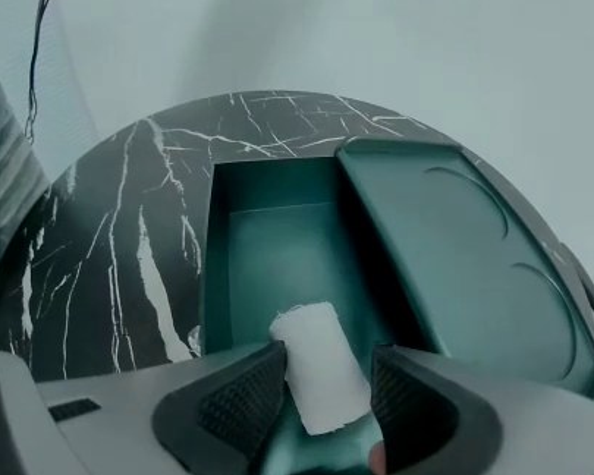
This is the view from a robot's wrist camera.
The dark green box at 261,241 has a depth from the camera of 18.3 centimeters.
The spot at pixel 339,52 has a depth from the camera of 44.0 centimeters.
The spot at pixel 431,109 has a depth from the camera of 45.2 centimeters.
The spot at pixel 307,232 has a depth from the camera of 19.0 centimeters.
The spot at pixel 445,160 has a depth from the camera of 16.4 centimeters.
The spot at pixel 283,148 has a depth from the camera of 26.7 centimeters.
